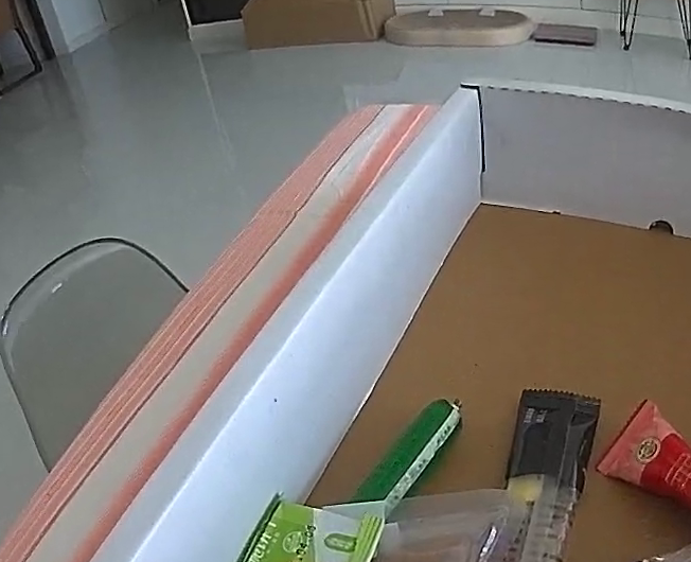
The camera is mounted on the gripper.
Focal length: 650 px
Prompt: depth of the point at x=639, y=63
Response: It's roughly 2.18 m from the lens.

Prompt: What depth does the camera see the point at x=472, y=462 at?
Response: The point at x=472, y=462 sits about 0.30 m away.

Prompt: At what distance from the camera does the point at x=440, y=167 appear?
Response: Close to 0.41 m.

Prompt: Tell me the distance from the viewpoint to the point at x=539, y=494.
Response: Roughly 0.26 m from the viewpoint.

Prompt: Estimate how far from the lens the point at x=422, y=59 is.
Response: The point at x=422, y=59 sits about 2.44 m away.

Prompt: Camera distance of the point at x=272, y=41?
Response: The depth is 2.84 m.

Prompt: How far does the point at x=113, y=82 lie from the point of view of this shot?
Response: Estimated at 2.97 m.

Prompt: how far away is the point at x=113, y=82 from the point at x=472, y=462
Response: Somewhere around 3.12 m.

